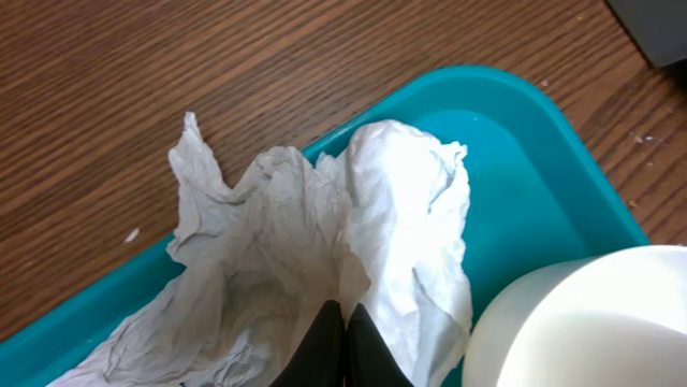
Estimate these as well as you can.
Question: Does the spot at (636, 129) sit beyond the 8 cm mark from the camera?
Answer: yes

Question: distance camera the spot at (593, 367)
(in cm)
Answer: about 10.5 cm

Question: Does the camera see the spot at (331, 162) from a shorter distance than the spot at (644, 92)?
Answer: yes

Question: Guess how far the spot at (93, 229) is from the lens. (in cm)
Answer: about 14.5 cm

